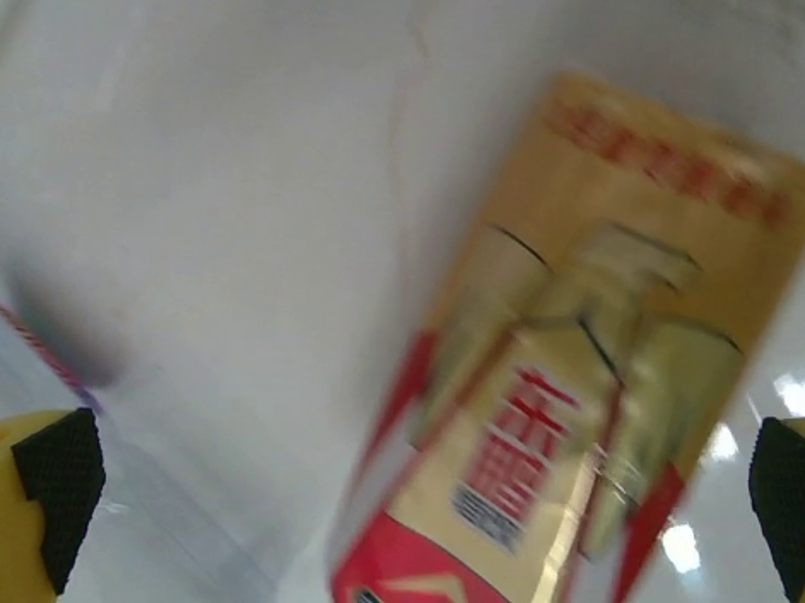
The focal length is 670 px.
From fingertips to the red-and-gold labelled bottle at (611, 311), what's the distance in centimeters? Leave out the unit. 5.9
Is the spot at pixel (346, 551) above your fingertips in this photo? no
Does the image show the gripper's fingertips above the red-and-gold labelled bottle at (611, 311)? no
